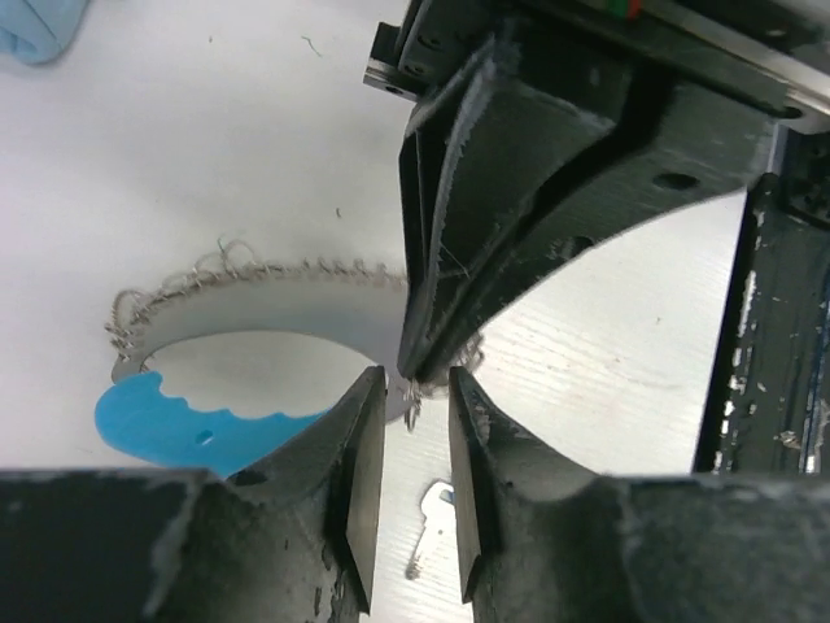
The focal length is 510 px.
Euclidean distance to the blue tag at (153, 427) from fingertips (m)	0.105
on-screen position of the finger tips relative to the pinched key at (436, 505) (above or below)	above
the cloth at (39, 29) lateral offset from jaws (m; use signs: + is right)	-0.188
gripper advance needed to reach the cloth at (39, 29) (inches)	7.5
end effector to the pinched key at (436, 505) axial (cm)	1.2
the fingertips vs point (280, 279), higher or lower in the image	lower
